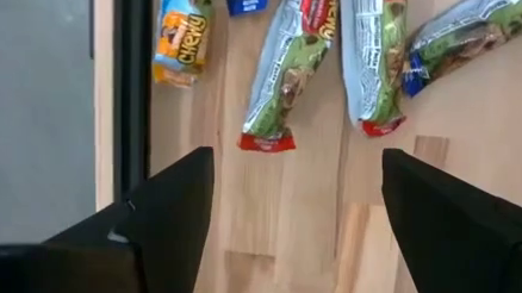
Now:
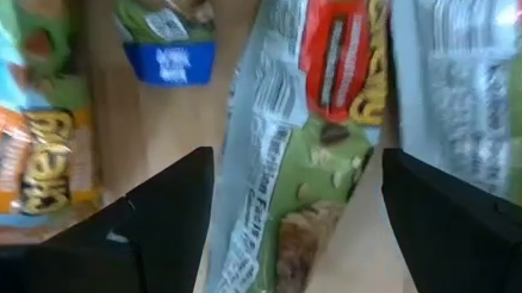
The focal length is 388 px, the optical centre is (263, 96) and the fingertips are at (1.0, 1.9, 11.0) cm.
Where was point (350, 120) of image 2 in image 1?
[319, 35]
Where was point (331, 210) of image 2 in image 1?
[306, 70]
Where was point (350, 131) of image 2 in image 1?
[318, 39]
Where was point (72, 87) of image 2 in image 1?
[207, 9]
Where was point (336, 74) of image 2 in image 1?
[314, 14]
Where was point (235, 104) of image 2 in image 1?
[272, 28]
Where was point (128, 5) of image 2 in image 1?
out of view
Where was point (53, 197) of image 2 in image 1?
[190, 55]
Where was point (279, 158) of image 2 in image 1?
[288, 47]
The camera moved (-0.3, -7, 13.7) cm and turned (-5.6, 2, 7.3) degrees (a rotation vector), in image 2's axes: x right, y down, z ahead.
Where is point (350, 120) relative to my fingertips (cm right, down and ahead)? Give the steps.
In image 1: (319, 35)
Lens distortion: small
Without the rotation = (319, 35) rotated by (5.6, -2, -7.3) degrees = (296, -10)
Disparity in y = -10 - 120 = -130 px
Pixels from centre = -10 - 96 = -106 px
Depth = (focal length * move down - pixels from centre * move ahead) / disparity = (388 * (-7) - (-106) * 13.7) / (-130) = (-2716 - (-1452.2)) / (-130) = -1263.8 / (-130) = 9.7 cm
Right of the camera = (x - centre x) * depth / focal length = (350 - 263) * 9.7 / 388 = 2.2 cm
Down from the camera = (y - centre y) * depth / focal length = (120 - 96) * 9.7 / 388 = 0.6 cm
From the fingertips = (right, down, depth) - fingertips = (2.2, 0.6, 9.7) - (1.0, 1.9, 11.0) = (1.2, -1.3, -1.3) cm
If I closed now, would that point be between the fingertips? maybe
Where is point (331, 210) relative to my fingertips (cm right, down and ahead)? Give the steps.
In image 1: (306, 70)
Lens distortion: small
Without the rotation = (306, 70) rotated by (5.6, -2, -7.3) degrees = (287, 27)
Disparity in y = 27 - 210 = -183 px
Pixels from centre = 27 - 96 = -69 px
Depth = (focal length * move down - pixels from centre * move ahead) / disparity = (388 * (-7) - (-69) * 13.7) / (-183) = (-2716 - (-945.3)) / (-183) = -1770.7 / (-183) = 9.7 cm
Right of the camera = (x - centre x) * depth / focal length = (331 - 263) * 9.7 / 388 = 1.7 cm
Down from the camera = (y - centre y) * depth / focal length = (210 - 96) * 9.7 / 388 = 2.9 cm
From the fingertips = (right, down, depth) - fingertips = (1.7, 2.9, 9.7) - (1.0, 1.9, 11.0) = (0.7, 1.0, -1.3) cm
If I closed now, would that point be between the fingertips? yes
